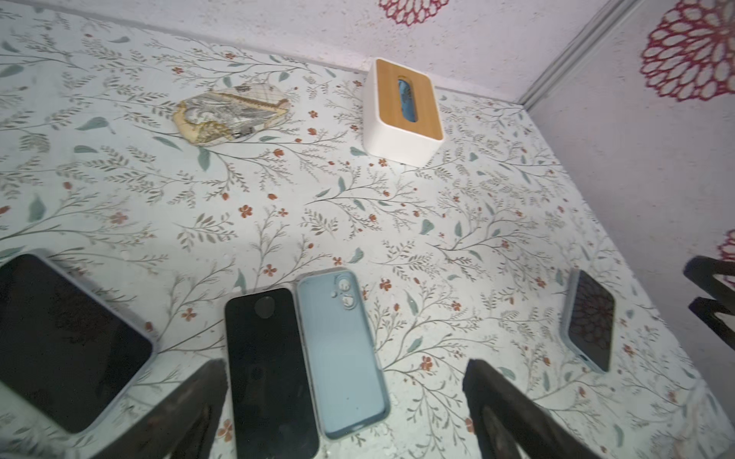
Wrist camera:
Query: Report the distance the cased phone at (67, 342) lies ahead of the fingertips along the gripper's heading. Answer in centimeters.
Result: Approx. 9.0 cm.
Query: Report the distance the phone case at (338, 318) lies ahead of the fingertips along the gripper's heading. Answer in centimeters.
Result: Approx. 15.6 cm.
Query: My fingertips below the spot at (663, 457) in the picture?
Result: No.
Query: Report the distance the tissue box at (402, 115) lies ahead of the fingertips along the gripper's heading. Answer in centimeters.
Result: Approx. 38.2 cm.
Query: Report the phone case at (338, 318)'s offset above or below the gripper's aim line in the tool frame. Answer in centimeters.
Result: In the end effector's frame, the vertical correction needed to align with the phone case at (338, 318) is 12.9 cm down.
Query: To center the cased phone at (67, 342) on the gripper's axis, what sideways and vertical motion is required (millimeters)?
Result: You'd move 226 mm to the left and 85 mm down.
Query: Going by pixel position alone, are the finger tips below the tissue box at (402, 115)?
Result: Yes.
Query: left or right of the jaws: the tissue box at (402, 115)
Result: I'm going with right.
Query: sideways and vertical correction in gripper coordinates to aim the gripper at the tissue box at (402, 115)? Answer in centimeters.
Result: The alignment correction needed for the tissue box at (402, 115) in the gripper's frame is 9.7 cm to the right and 5.3 cm up.
